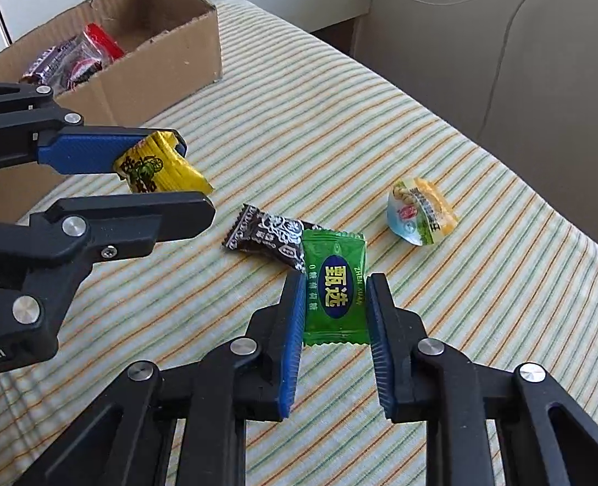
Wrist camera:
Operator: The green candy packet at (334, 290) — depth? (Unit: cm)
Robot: ~11.9 centimetres
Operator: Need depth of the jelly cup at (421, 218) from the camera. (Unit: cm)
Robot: ~16.8 centimetres
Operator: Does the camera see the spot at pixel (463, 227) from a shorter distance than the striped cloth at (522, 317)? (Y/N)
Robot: N
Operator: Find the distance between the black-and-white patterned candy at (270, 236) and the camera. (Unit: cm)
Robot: ~17.1 centimetres
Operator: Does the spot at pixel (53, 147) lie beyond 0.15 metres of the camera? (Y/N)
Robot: N
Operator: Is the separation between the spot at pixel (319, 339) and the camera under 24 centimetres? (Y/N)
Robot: Y
